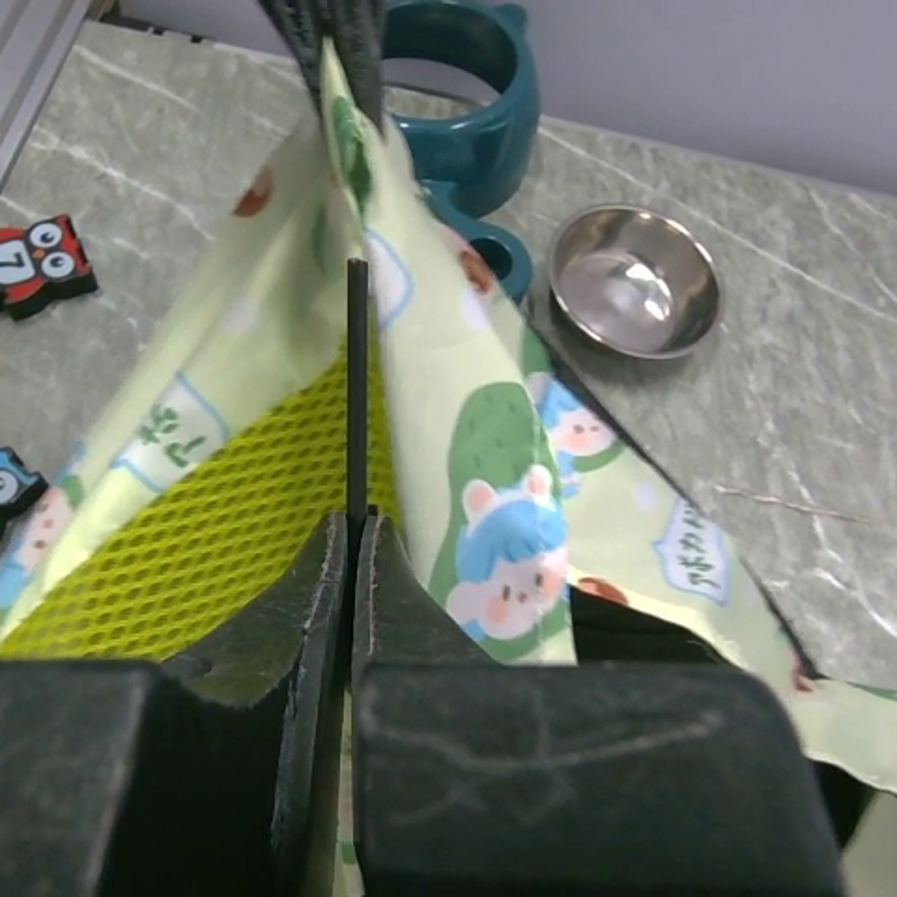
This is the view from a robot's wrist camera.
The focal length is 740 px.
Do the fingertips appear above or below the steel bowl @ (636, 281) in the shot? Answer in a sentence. In the shot, the fingertips are below the steel bowl @ (636, 281).
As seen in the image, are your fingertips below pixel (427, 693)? No.
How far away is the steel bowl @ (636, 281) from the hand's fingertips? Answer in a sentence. Distance is 0.416 meters.
